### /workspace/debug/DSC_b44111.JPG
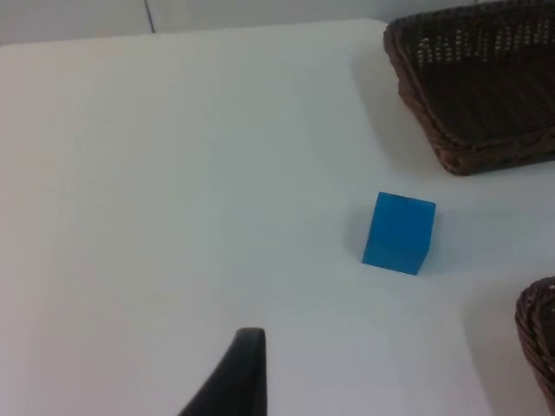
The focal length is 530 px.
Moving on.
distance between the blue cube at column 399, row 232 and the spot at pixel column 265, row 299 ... 13cm
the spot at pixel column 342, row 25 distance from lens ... 66cm
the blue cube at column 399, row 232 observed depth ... 44cm
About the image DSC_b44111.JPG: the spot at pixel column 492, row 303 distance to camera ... 46cm
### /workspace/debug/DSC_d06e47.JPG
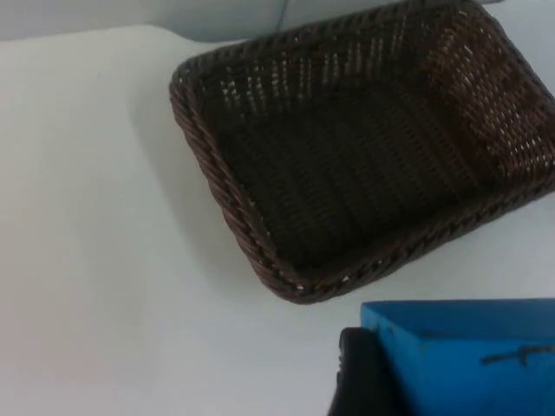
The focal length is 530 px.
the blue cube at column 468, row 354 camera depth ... 9cm
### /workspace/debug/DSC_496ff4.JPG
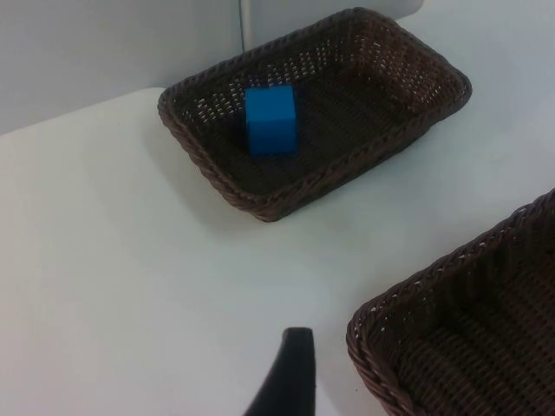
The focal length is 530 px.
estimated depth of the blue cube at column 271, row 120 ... 53cm
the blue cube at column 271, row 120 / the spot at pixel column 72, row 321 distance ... 27cm
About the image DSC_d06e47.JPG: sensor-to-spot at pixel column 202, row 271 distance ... 39cm
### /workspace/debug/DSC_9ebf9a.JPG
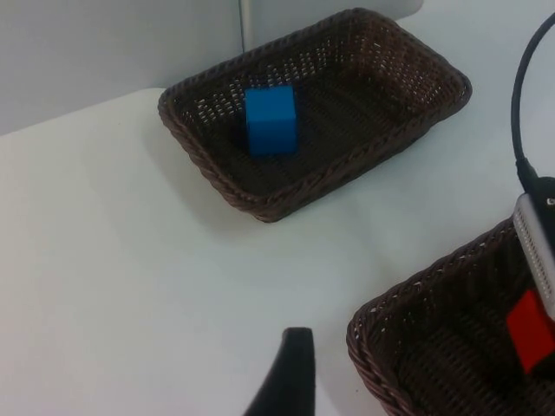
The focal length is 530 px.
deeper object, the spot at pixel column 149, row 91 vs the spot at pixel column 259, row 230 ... The spot at pixel column 149, row 91
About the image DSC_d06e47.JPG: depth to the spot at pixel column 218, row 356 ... 37cm
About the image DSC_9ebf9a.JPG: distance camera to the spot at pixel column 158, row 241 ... 53cm
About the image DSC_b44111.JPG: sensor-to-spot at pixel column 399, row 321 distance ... 45cm
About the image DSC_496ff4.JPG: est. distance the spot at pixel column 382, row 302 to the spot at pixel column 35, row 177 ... 40cm
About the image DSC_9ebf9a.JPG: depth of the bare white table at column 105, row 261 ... 52cm
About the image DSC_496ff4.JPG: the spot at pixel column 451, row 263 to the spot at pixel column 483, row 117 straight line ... 26cm
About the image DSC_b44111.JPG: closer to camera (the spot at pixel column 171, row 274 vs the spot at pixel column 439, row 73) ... The spot at pixel column 171, row 274
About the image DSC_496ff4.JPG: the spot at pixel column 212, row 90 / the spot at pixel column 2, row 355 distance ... 33cm
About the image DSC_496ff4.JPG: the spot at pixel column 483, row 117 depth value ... 63cm
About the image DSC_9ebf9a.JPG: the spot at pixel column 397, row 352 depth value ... 45cm
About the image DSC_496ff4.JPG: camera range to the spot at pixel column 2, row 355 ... 46cm
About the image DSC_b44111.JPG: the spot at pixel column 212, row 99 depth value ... 60cm
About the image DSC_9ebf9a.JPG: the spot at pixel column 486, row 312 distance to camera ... 47cm
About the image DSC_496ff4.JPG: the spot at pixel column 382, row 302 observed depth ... 42cm
